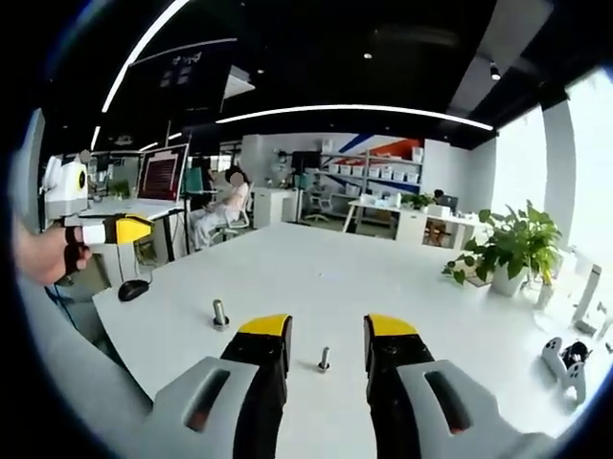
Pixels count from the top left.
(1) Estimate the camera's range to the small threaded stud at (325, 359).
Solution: Roughly 26.2 cm.
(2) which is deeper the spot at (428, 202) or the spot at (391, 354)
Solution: The spot at (428, 202).
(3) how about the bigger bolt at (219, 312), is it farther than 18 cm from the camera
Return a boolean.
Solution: True
